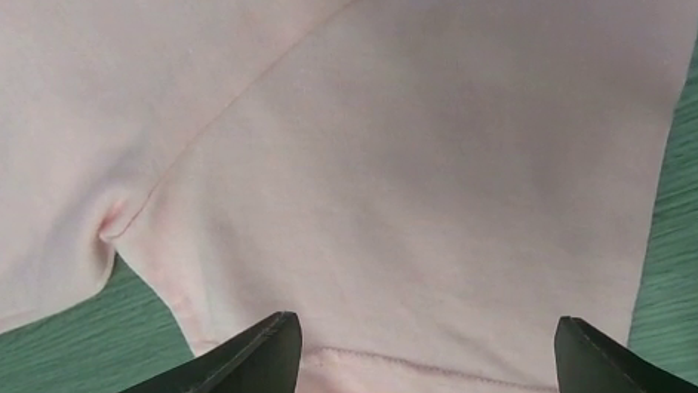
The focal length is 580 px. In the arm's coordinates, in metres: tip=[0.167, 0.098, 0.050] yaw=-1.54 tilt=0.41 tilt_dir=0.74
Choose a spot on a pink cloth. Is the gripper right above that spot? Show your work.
Pink cloth: pixel (378, 120)
Where the gripper would land: (461, 252)
Offset right in the picture: about -0.025 m
Offset up in the picture: about 0.040 m
Picture right, in the arm's axes = (cos(yaw), sin(yaw)) = (cos(-1.54), sin(-1.54)) = (0.031, -1.000)
Picture up, in the arm's axes = (-sin(yaw), cos(yaw)) = (1.000, 0.031)
Move = offset right * picture right + offset up * picture up = -0.025 * (0.031, -1.000) + 0.040 * (1.000, 0.031) = (0.039, 0.026) m
Goal = tip + move = (0.167, 0.098) + (0.039, 0.026) = (0.206, 0.124) m
Distance to move = sqrt(0.039^2 + 0.026^2) = 0.047 m
Lined up (within 0.02 m)? 0.047 >= 0.02, so no
